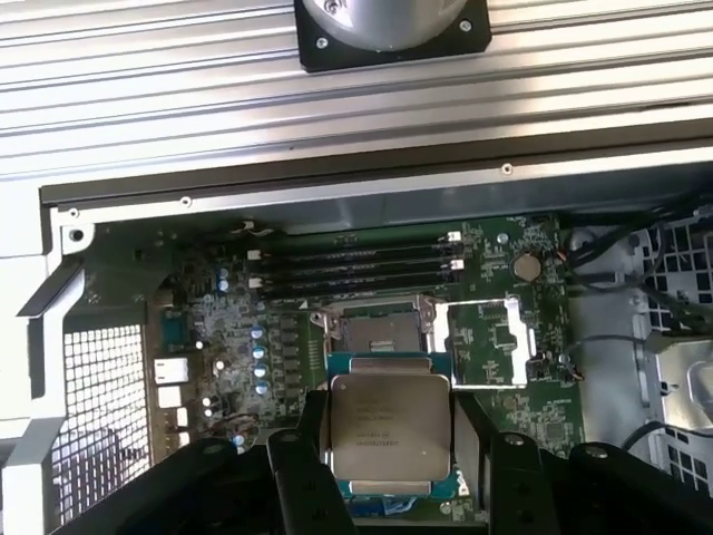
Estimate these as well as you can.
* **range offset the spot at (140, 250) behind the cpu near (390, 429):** 9.8 cm.
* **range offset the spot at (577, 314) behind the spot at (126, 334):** 5.8 cm.
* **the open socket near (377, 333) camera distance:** 32.8 cm.
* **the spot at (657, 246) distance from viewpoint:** 31.6 cm.
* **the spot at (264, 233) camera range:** 32.6 cm.
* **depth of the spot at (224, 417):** 33.1 cm.
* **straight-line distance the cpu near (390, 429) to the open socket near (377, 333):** 17.2 cm.
